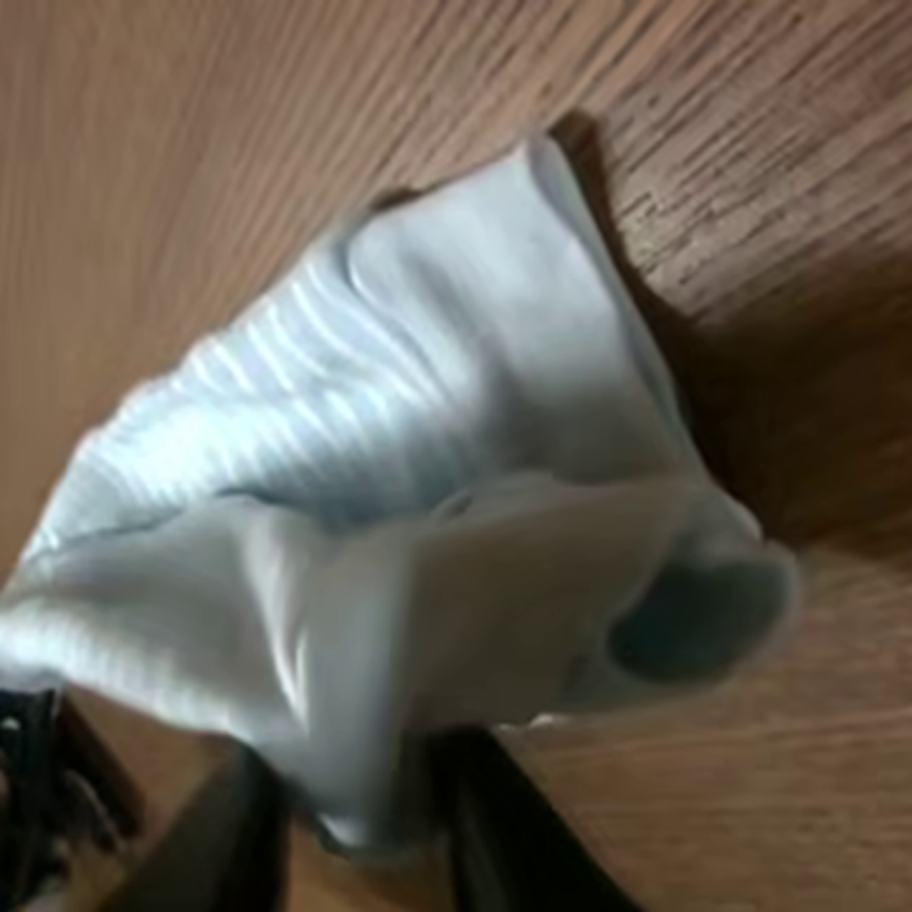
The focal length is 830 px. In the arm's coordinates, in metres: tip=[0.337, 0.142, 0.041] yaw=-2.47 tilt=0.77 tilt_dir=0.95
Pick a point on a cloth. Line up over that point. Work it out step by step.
Cloth: pixel (366, 459)
Where the gripper would land: (380, 754)
Gap right in the image ≈ -0.045 m
Gap up in the image ≈ -0.003 m
Image right, in the arm's axes = (cos(yaw), sin(yaw)) = (cos(-2.47), sin(-2.47)) = (-0.783, -0.622)
Image up, in the arm's axes = (-sin(yaw), cos(yaw)) = (0.622, -0.783)
Move = gap right × image right + gap up × image up = -0.045 × (-0.783, -0.622) + (-0.003) × (0.622, -0.783) = (0.033, 0.030) m
New position = tip + move = (0.337, 0.142) + (0.033, 0.030) = (0.370, 0.172) m
Distance to move = √(0.033² + 0.030²) = 0.045 m
Lined up before the move (within 0.02 m)? 0.045 ≥ 0.02, so no
